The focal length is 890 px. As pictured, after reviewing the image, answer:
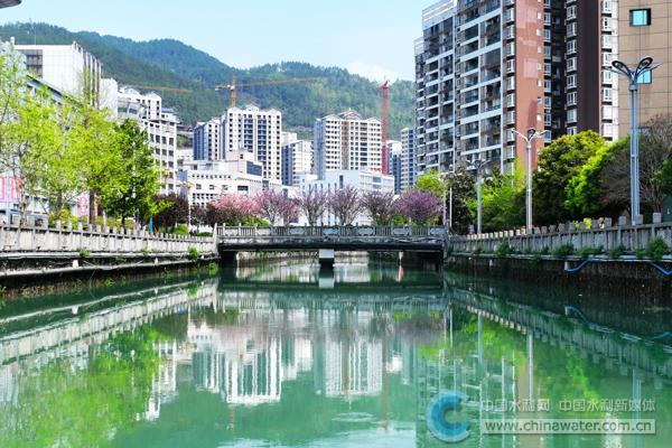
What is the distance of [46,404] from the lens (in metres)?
13.4

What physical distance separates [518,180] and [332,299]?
139ft

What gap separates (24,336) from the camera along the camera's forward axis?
2214 centimetres

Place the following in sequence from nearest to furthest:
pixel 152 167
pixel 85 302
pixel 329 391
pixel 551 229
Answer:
pixel 329 391, pixel 85 302, pixel 551 229, pixel 152 167

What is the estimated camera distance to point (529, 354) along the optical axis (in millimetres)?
19531

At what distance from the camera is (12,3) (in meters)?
32.0

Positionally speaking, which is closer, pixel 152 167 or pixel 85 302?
pixel 85 302

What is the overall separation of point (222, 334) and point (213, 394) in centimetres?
974

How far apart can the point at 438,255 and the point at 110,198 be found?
111 ft

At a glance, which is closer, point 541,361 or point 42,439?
point 42,439

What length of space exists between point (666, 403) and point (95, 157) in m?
37.7

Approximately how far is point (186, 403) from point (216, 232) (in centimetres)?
6306

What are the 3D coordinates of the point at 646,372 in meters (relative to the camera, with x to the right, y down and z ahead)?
(5.84, 2.79, 16.70)

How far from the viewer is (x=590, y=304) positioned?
106 feet

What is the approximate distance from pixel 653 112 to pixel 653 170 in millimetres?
12950

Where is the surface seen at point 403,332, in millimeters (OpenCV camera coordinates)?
(1934, 3084, 25375)

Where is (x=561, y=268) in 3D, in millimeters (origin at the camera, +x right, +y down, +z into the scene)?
(10183, 1996, 40125)

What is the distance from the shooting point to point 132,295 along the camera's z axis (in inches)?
1531

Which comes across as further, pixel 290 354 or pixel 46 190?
pixel 46 190

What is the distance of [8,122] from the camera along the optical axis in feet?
133

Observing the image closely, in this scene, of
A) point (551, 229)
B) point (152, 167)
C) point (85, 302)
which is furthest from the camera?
point (152, 167)

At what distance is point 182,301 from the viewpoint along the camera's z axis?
3650cm

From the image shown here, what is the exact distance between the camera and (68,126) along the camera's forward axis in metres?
47.2
